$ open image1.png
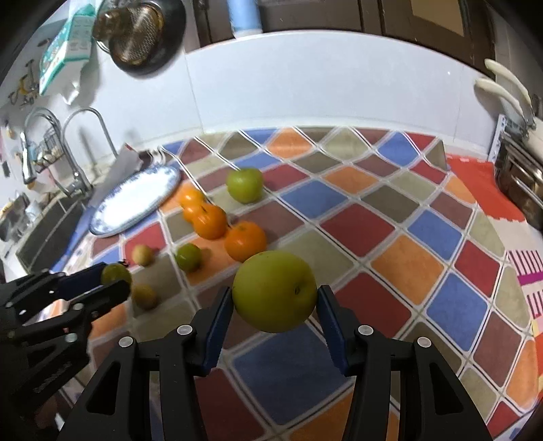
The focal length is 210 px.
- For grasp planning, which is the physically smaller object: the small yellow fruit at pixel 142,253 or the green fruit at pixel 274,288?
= small yellow fruit
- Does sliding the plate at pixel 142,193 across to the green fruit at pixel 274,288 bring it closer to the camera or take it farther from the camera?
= closer
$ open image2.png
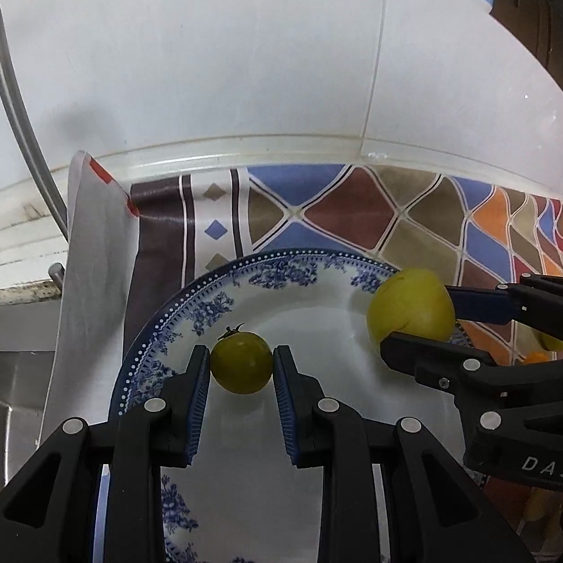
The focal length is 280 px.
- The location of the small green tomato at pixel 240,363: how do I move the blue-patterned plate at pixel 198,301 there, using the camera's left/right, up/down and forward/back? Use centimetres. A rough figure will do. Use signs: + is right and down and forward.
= +2, +2, -5
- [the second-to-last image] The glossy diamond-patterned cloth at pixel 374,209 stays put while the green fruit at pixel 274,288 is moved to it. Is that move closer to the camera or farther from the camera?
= farther
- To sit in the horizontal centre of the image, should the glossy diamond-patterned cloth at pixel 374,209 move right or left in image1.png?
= left
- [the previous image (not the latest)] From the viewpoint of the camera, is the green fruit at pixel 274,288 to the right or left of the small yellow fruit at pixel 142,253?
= right
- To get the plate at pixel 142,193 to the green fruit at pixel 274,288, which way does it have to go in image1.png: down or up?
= down
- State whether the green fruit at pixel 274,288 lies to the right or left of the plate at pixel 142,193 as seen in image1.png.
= right
